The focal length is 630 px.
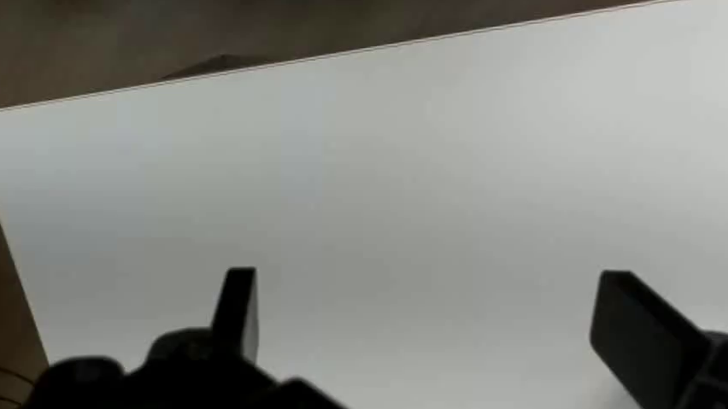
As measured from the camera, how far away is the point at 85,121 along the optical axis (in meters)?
0.500

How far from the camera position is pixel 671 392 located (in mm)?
133

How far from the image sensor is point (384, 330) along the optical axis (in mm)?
560

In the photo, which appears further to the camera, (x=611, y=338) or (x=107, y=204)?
(x=107, y=204)

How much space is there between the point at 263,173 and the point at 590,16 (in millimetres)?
272

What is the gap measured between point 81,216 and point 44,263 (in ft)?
0.205

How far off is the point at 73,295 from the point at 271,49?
752mm

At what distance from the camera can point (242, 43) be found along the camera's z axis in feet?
3.925

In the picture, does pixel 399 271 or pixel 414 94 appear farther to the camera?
pixel 399 271

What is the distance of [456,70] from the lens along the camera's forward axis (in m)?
0.484

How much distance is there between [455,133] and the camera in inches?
19.68

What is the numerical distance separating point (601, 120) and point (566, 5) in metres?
0.747

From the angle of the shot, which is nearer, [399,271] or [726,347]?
[726,347]

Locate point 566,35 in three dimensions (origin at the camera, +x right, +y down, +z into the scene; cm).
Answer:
(14.7, -12.3, 47.5)

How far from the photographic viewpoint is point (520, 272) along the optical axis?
1.767 ft

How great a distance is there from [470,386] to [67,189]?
39.8 centimetres

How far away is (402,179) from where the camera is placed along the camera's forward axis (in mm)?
513

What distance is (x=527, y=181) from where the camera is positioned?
1.681 ft

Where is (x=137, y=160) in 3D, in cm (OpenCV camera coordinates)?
(-19.0, -3.7, 51.1)

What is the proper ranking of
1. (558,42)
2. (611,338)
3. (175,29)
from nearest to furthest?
(611,338), (558,42), (175,29)

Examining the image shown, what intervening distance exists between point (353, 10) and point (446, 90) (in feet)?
2.413

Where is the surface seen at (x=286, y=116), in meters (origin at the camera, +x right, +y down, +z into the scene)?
(-0.062, -0.070, 0.497)

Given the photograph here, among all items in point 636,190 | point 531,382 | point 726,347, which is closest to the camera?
point 726,347
